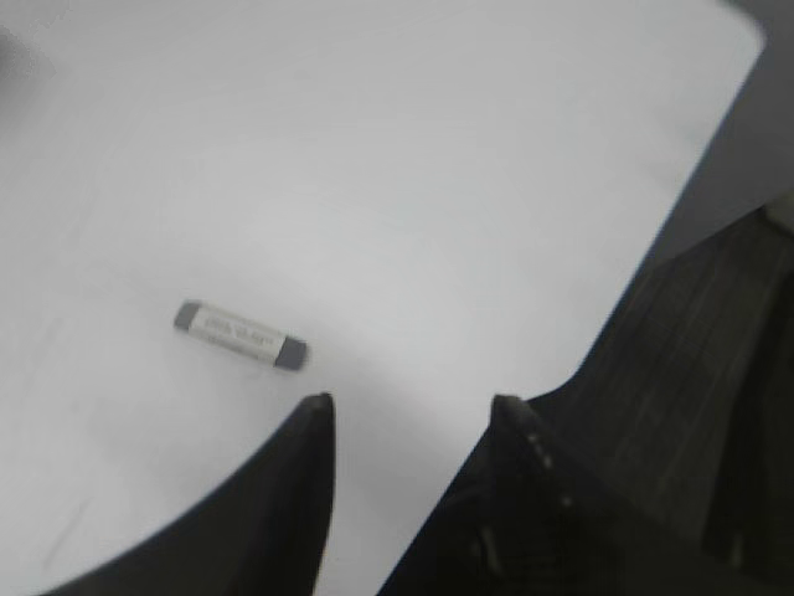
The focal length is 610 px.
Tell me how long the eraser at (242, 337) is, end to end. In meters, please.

0.066 meters

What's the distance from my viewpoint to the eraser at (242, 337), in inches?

11.7 inches

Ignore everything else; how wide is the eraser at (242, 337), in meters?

0.017 meters

